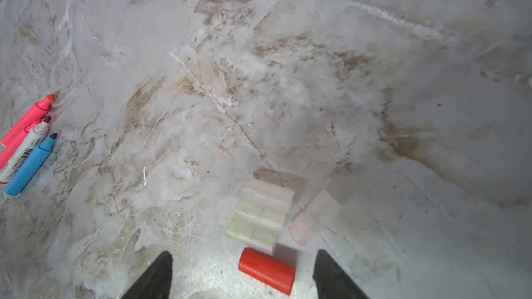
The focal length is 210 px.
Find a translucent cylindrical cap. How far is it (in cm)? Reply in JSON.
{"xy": [259, 238], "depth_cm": 14.9}
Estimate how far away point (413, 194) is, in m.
0.123
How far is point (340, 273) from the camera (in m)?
0.078
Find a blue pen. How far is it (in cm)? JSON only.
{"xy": [42, 152], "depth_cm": 26.0}
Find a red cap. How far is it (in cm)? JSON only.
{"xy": [257, 265], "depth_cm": 14.4}
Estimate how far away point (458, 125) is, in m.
0.118
